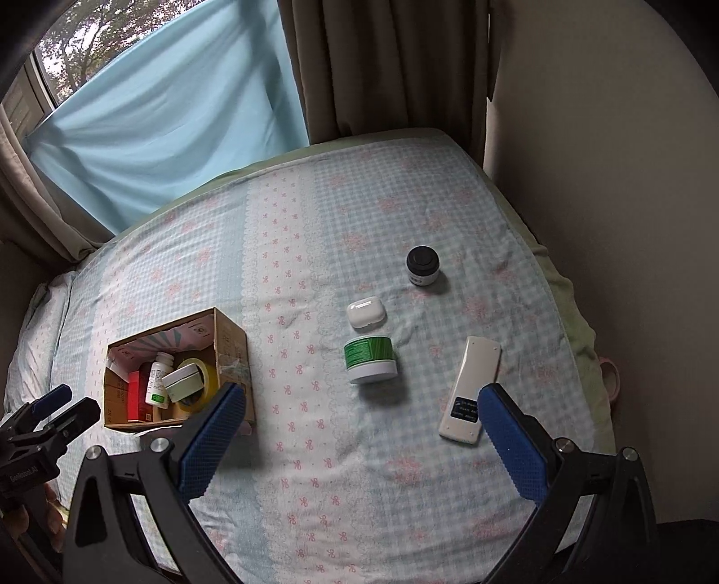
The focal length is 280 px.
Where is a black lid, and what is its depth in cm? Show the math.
Location: (423, 260)
Opposite edges: (406, 261), (439, 261)
Size in pixels = 439 - 406 = 33 px
Physical size ≈ 5.2 cm
Distance = focal length × physical size / size in pixels = 280 × 5.2 / 33 = 44.1 cm
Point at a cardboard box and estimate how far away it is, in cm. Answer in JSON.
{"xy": [206, 335], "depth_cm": 43.0}
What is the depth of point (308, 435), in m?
0.382
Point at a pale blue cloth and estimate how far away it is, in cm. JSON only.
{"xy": [203, 100], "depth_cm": 63.9}
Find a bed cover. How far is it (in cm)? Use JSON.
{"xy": [345, 487], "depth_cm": 33.4}
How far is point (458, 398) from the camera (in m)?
0.356
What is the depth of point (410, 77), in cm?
61.1
